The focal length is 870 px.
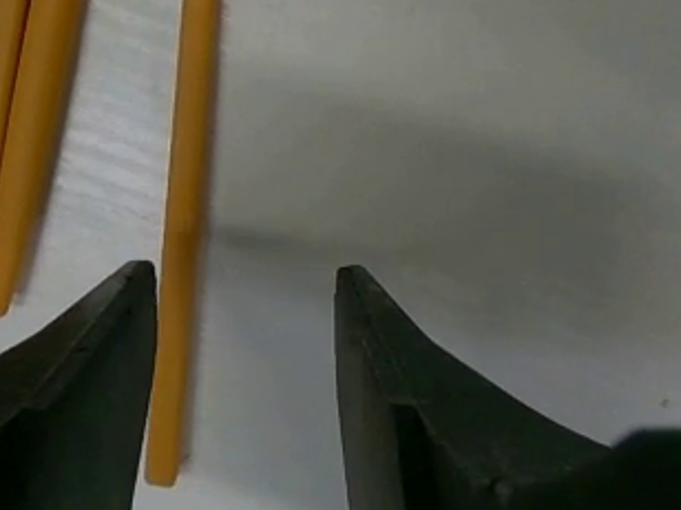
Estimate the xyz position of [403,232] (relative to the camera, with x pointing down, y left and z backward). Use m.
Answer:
(-0.004, -0.011, -0.163)

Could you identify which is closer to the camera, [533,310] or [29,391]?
[29,391]

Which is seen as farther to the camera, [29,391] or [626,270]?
[626,270]

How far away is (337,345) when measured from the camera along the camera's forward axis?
148mm

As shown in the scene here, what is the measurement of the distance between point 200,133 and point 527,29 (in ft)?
0.196

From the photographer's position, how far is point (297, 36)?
0.148 meters

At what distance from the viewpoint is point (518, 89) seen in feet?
0.493

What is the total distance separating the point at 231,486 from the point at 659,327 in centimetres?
9.3

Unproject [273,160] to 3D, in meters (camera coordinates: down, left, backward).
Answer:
(-0.017, 0.012, -0.158)

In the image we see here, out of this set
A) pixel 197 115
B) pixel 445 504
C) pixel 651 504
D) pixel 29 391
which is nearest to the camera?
pixel 651 504

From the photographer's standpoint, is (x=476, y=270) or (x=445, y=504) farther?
(x=476, y=270)

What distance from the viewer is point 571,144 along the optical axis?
154 millimetres

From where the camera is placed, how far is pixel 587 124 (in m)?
0.152

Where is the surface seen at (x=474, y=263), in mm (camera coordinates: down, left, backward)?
(1, -25, -165)

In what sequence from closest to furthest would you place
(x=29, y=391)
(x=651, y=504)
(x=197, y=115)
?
1. (x=651, y=504)
2. (x=29, y=391)
3. (x=197, y=115)

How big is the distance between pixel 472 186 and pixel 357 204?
0.021m

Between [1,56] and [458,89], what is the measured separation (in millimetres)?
81

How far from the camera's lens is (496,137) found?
6.07 inches

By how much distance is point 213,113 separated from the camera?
15.5cm

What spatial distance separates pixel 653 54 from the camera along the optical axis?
5.78 inches

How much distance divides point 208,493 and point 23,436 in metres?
0.120

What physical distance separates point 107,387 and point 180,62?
6.6 cm

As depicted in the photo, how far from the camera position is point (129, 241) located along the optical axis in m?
0.167
